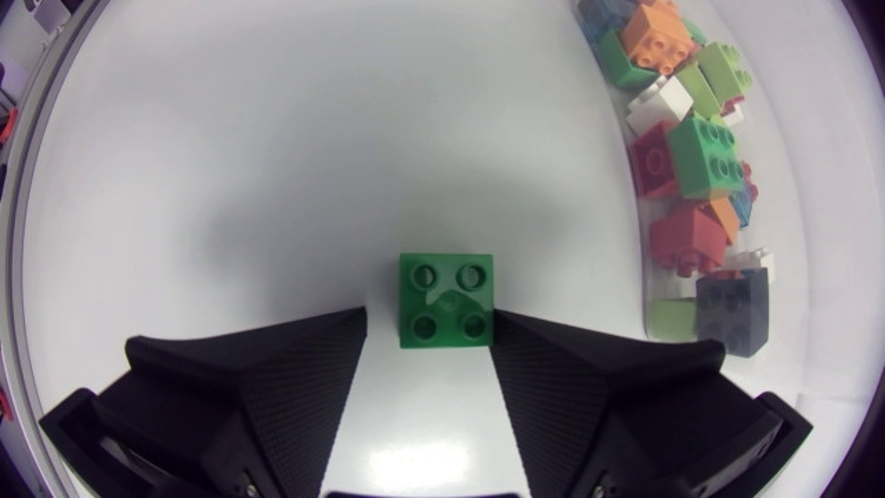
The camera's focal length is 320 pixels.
Operator: Is the green brick at (445, 299)'s width bigger than 60 millimeters? Write 1 for yes and 0 for no.
Robot: 0
